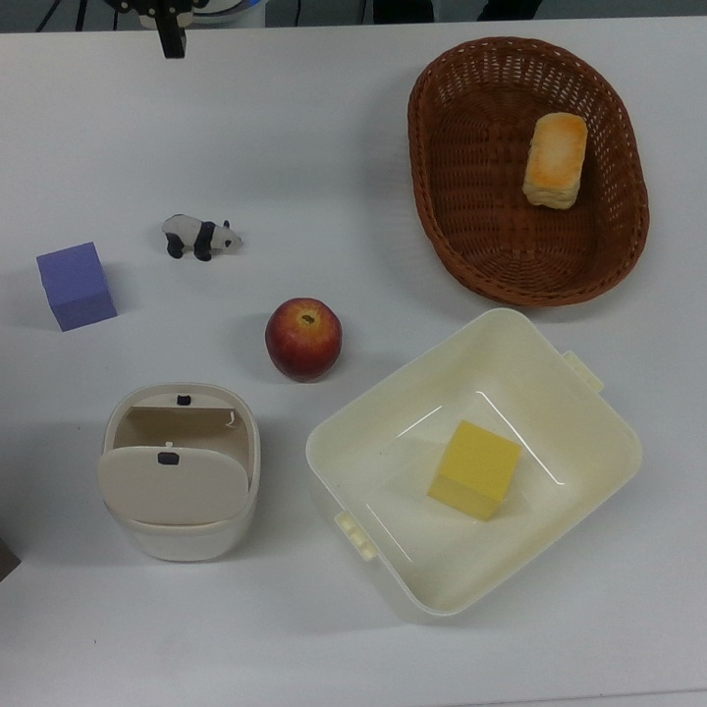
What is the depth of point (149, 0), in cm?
59.8
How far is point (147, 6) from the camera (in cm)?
60.2
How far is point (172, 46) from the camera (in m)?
0.63
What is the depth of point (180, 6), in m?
0.60
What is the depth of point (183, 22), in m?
0.62
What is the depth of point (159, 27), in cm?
61.8
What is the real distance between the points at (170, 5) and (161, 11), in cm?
2.2
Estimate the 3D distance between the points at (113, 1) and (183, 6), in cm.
4.8
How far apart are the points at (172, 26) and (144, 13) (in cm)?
2.1
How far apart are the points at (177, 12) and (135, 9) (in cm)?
3.1
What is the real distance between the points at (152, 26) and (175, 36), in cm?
1.7
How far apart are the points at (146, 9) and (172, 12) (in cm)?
1.8
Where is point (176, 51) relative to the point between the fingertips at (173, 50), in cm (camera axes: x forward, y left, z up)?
-1.3, -0.4, -0.5
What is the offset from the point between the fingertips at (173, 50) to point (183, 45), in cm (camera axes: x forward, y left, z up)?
-1.2, -0.9, -0.1
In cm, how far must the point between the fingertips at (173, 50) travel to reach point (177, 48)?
1.6
